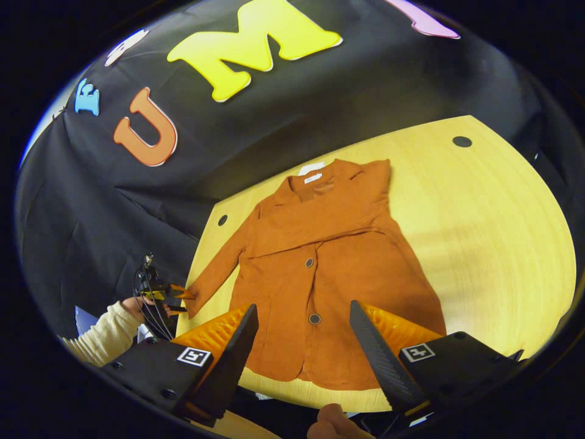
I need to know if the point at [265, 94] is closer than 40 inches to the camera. yes
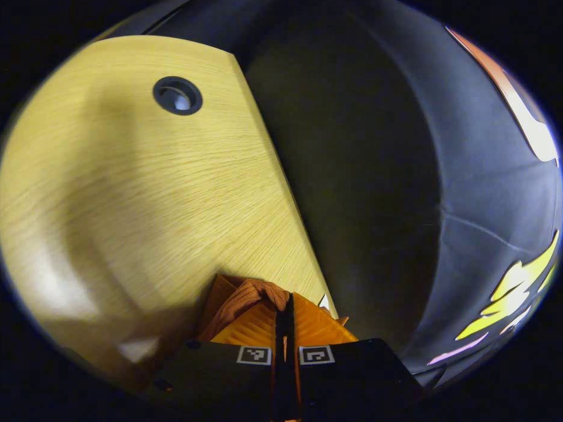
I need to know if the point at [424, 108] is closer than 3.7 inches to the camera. no
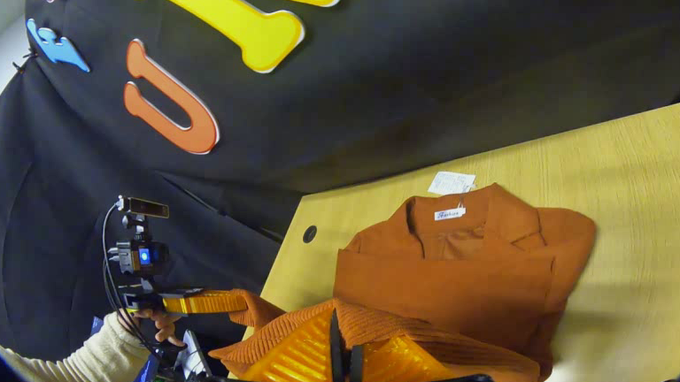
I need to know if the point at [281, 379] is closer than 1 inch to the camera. no
